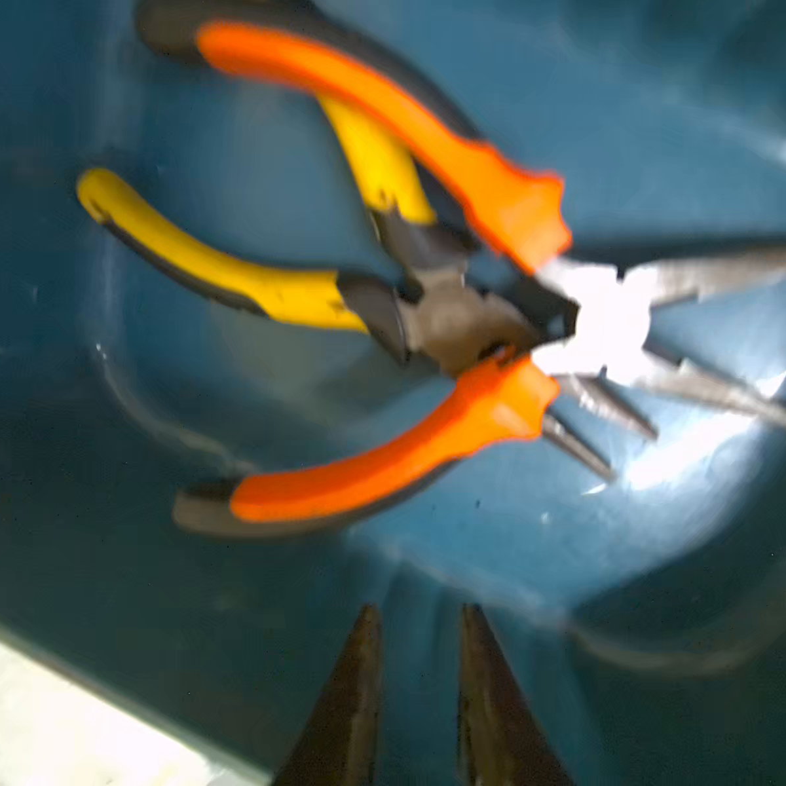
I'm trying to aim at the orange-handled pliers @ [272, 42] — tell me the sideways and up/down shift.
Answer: The gripper is lined up with the orange-handled pliers @ [272, 42] once it moves 2.7 centimeters left and 10.4 centimeters up.
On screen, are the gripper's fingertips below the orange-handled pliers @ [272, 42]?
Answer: Yes.
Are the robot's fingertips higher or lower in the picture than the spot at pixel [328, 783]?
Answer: In the picture, the robot's fingertips appear higher than the spot at pixel [328, 783].
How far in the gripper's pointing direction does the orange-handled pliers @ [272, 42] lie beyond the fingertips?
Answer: The approach depth from the fingertips to the orange-handled pliers @ [272, 42] is about 4.0 centimeters.
